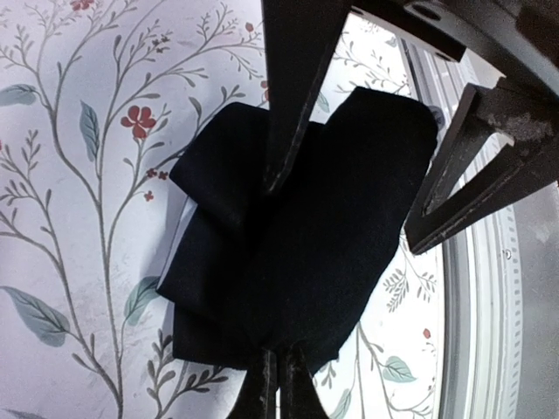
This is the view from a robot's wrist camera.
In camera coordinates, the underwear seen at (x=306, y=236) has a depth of 9.4 cm.
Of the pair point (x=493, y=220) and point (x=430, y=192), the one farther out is point (x=493, y=220).
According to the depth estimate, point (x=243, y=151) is 11.0 cm from the camera.
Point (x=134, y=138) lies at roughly 11.2 cm from the camera.
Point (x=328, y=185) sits 9.9 cm from the camera.
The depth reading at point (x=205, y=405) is 9.6 cm.
